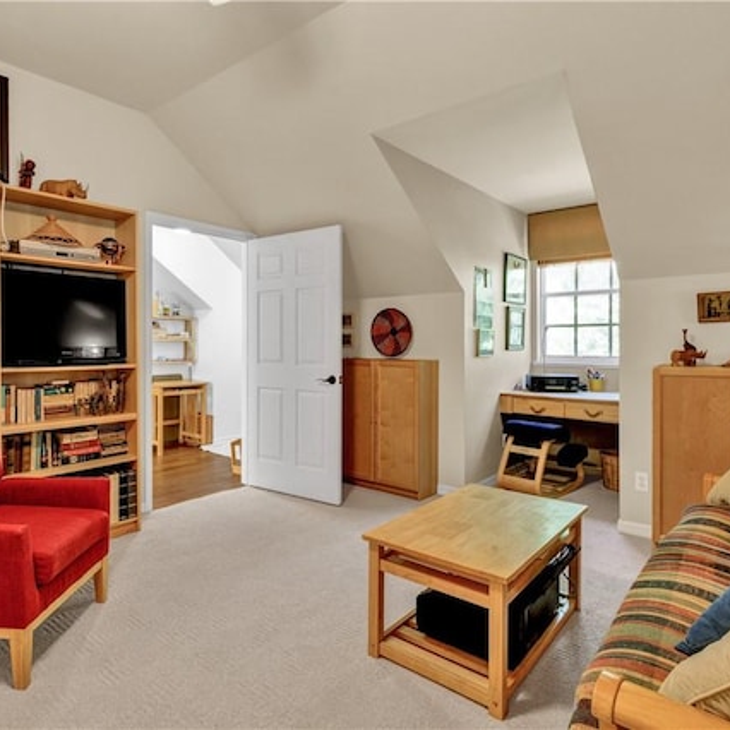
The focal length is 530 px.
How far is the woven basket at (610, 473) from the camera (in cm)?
412.9
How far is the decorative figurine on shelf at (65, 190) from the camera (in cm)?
305.3
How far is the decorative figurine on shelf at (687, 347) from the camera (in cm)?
295.5
